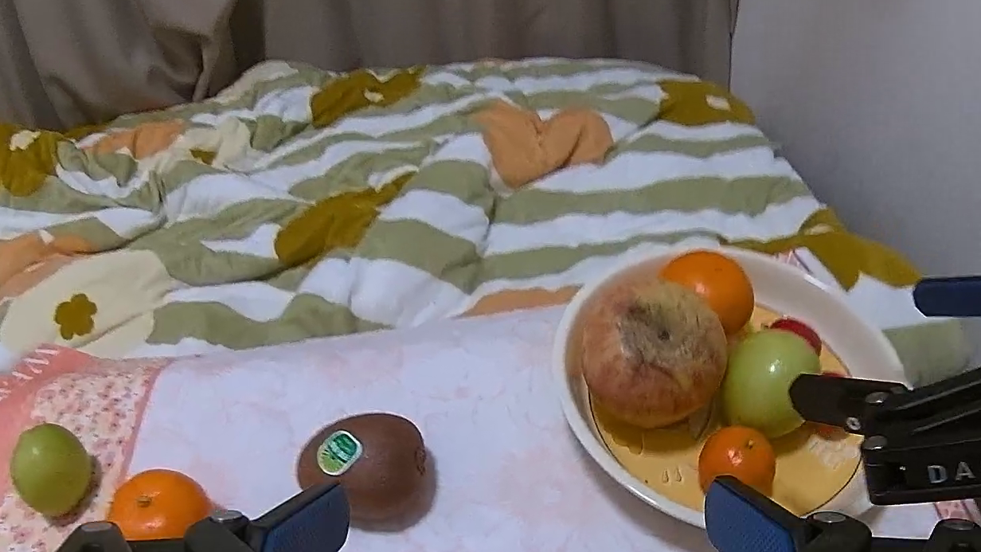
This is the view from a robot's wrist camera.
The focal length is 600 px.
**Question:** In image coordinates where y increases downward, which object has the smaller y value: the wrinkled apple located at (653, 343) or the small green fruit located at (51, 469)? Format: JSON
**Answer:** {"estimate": "the wrinkled apple"}

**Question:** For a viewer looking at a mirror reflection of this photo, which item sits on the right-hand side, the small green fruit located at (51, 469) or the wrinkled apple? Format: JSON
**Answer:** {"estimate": "the small green fruit"}

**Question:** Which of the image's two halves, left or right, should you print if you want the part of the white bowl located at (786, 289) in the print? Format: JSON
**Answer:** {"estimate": "right"}

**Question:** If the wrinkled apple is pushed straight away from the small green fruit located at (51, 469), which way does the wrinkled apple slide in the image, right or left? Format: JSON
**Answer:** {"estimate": "right"}

